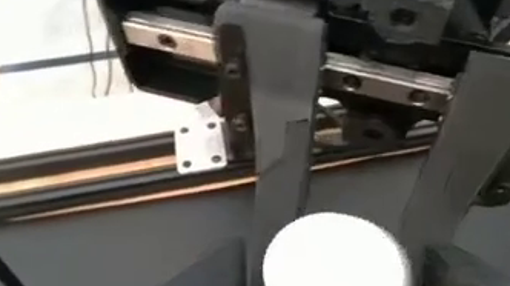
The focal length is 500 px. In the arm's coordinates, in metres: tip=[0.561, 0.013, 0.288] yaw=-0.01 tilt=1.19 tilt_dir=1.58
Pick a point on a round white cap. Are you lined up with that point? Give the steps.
Round white cap: at (334, 272)
Where the gripper would land if lowered vertically: (334, 268)
Error right in the image ≈ 0.000 m
Error up in the image ≈ -0.010 m
Image right, in the arm's axes = (cos(yaw), sin(yaw)) = (cos(-0.01), sin(-0.01)) = (1.000, -0.010)
Image up, in the arm's axes = (-sin(yaw), cos(yaw)) = (0.010, 1.000)
Move = error right × image right + error up × image up = 0.000 × (1.000, -0.010) + (-0.010) × (0.010, 1.000) = (0.000, -0.010) m
Target = tip + move = (0.561, 0.013) + (0.000, -0.010) = (0.561, 0.003) m
Distance to move = √(0.000² + (-0.010)²) = 0.010 m
Lined up (within 0.02 m)? 0.010 < 0.02, so yes
